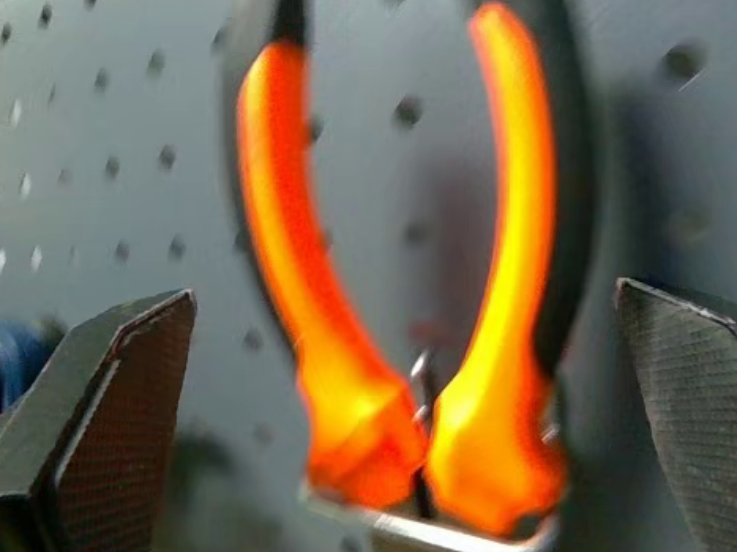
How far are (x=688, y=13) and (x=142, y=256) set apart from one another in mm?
142

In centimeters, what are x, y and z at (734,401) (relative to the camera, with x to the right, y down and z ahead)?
(4.3, 1.5, 7.3)

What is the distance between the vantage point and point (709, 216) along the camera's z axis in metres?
0.108

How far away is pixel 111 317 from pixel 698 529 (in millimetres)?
81

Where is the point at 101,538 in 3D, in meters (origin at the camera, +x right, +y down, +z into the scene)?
(-0.028, 0.028, 0.065)

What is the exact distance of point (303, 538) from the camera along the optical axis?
0.164 m

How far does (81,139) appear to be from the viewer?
184 mm

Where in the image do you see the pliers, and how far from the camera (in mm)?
(295,302), 98 mm

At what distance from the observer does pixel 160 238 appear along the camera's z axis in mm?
170

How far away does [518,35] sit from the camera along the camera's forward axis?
85mm

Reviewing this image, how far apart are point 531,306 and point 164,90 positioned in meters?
0.120

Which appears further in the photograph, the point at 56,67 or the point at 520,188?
the point at 56,67

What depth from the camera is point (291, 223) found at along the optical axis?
0.320 feet

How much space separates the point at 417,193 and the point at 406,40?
0.107ft

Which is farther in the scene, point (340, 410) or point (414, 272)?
point (414, 272)

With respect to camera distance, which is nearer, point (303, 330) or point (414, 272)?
point (303, 330)

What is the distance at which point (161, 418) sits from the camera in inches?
3.24

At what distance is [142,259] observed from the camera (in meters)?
0.174
